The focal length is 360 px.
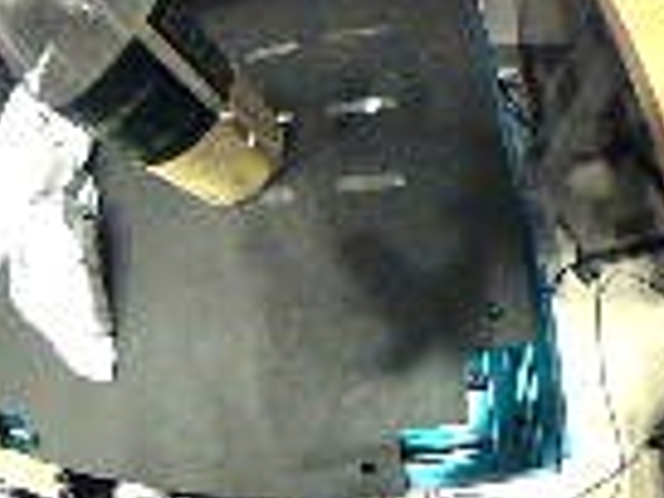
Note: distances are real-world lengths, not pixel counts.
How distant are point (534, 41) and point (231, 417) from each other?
1.25 metres

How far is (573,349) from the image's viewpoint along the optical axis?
887 millimetres

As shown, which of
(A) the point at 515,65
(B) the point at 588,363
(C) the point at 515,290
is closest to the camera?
(C) the point at 515,290

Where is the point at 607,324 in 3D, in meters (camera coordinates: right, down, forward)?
(0.804, 0.214, 0.853)

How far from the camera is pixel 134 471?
0.27 metres

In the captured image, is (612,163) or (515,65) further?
(515,65)

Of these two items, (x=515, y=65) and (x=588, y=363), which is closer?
(x=588, y=363)

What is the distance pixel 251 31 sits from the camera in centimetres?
33.0

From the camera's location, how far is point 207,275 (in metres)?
0.28

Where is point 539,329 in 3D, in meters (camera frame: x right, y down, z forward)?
(0.132, 0.051, 0.204)

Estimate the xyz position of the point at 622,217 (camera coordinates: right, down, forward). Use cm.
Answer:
(87.4, -12.2, 88.5)

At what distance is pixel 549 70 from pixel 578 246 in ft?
1.94

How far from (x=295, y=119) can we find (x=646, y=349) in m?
1.16

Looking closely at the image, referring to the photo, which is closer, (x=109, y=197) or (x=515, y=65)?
(x=109, y=197)

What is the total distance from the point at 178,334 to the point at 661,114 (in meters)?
0.43

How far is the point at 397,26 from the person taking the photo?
0.28m

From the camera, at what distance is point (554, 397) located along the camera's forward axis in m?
0.19

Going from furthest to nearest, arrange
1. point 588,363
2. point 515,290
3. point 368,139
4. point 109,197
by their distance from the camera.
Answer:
point 588,363
point 109,197
point 368,139
point 515,290

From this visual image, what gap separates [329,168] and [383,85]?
0.257 feet

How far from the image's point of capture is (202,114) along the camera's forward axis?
0.627 ft

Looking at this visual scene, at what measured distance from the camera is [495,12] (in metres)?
0.90

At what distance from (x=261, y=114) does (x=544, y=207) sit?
3.225 ft

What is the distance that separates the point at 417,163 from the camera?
249mm
